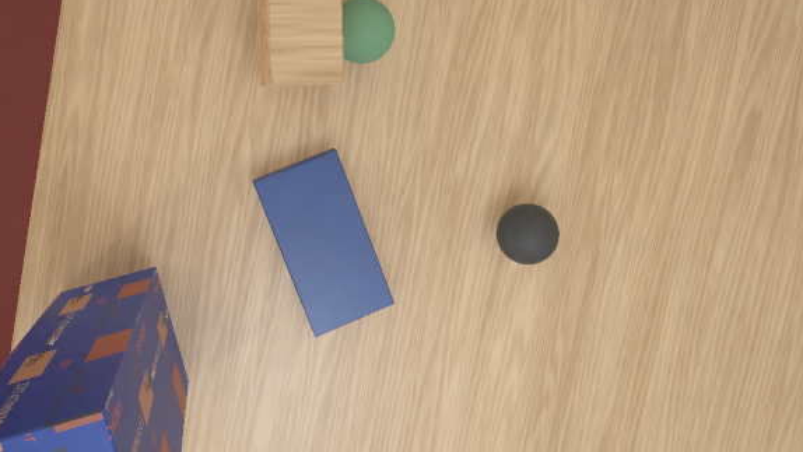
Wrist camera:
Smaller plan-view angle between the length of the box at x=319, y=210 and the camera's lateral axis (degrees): 70 deg
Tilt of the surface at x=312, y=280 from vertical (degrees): 90 deg
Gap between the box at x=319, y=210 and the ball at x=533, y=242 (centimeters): 8 centimetres
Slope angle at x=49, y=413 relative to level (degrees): 90 deg
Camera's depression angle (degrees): 73 deg
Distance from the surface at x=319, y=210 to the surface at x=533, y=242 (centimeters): 13 centimetres
